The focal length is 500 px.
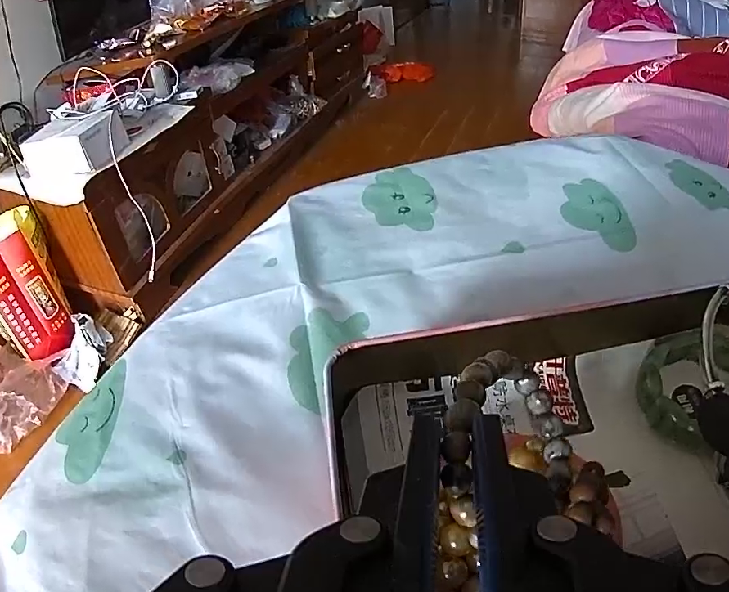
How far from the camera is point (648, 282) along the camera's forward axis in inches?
9.31

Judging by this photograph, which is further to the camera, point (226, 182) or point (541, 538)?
point (226, 182)

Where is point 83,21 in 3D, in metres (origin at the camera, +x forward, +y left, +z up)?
(1.036, 0.776, 0.707)

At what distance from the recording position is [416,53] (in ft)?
8.280

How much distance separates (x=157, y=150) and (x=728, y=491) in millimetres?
1122

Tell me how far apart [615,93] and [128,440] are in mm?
660

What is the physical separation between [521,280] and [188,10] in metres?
1.252

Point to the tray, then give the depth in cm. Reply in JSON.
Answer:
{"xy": [336, 390], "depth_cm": 17.0}

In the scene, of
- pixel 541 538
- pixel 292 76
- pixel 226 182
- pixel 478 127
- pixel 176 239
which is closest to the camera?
pixel 541 538

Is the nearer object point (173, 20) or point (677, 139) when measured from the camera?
point (677, 139)

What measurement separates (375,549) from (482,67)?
2.616m

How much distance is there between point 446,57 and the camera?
2472 mm

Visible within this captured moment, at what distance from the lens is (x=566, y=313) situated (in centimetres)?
17.4

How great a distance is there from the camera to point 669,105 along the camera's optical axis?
48.9 cm

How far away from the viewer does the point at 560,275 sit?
0.246 metres

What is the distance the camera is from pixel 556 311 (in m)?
0.174

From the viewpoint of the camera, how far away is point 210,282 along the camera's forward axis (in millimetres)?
261

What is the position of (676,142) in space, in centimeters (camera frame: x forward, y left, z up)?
(46.3, -33.9, 17.5)
